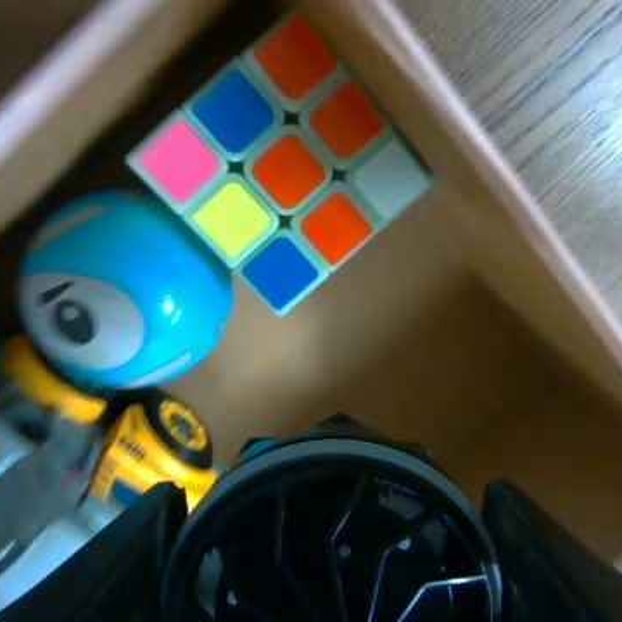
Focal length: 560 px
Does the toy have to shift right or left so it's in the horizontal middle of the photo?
Right
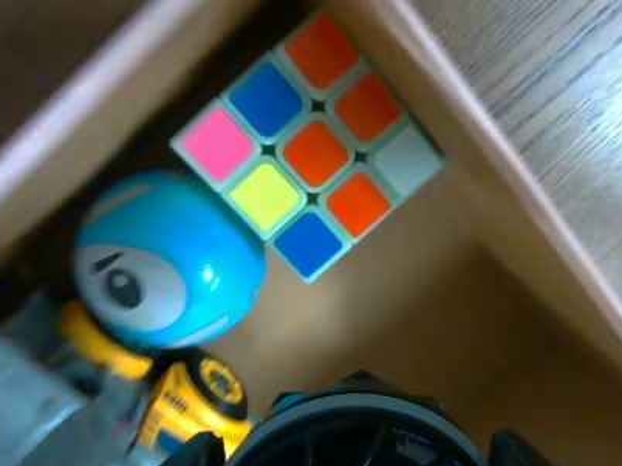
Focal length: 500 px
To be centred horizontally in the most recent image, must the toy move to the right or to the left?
Right
